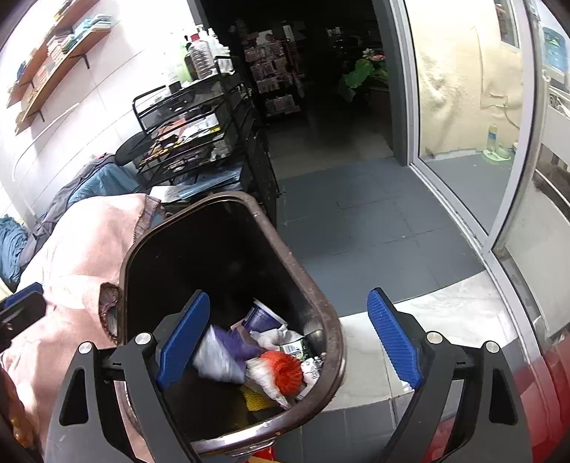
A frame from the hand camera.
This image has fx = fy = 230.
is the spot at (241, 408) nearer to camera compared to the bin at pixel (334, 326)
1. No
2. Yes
1

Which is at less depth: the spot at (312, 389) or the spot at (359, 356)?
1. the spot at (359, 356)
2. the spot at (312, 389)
2

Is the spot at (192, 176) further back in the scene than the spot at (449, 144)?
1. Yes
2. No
2

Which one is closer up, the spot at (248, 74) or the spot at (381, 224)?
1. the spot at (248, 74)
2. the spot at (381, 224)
2

